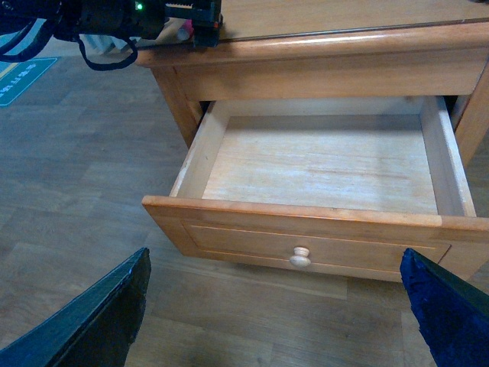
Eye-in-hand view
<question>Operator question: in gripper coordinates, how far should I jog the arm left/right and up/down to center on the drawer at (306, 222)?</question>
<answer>Move the gripper 0.054 m to the right and 0.117 m down.</answer>
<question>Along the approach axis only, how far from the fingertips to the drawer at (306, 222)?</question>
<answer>Looks like 0.177 m.</answer>
